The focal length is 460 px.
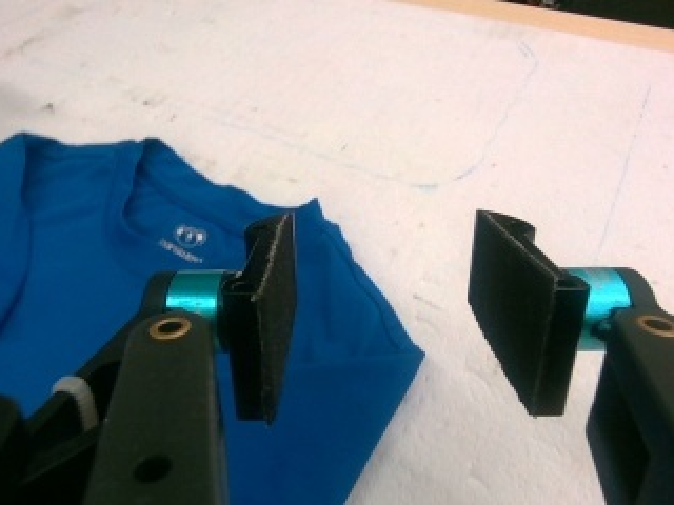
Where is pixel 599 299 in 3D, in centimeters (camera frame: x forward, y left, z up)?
(7.8, -4.5, -0.8)

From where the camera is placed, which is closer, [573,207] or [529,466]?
[529,466]

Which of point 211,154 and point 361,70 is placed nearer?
point 211,154

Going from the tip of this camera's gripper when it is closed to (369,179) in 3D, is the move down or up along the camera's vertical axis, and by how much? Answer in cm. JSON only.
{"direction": "up", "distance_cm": 4.7}

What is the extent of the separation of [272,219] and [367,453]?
0.314ft

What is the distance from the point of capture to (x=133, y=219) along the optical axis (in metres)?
0.24

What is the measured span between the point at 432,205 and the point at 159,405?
202 mm

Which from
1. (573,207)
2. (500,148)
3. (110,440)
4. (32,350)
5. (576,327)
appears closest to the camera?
(110,440)

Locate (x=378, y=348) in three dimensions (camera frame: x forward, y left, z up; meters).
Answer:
(0.182, -0.016, -0.038)

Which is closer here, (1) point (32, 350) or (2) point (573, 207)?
(1) point (32, 350)

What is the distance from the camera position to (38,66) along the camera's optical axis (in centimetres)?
37.5

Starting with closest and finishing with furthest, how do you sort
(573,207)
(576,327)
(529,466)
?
(576,327) < (529,466) < (573,207)

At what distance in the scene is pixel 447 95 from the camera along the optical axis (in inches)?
11.82

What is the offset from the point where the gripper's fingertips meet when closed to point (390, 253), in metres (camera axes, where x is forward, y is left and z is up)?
(0.109, -0.017, 0.006)

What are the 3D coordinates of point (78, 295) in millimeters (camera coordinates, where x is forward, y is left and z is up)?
(219, 124, -21)

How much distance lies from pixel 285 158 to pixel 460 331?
145 mm

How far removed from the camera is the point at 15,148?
0.27m

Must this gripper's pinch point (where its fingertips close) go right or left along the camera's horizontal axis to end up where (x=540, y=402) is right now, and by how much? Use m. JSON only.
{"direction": "right", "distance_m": 0.029}

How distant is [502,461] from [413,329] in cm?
6.0

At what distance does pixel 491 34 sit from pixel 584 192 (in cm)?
17.4

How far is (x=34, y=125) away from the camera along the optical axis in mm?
320

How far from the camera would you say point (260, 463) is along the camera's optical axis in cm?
16.2

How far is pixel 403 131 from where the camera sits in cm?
28.1

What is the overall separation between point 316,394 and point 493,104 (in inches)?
8.57

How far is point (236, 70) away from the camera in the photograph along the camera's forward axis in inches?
13.52

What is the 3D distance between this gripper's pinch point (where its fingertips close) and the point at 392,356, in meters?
0.07

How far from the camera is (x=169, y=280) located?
0.09m
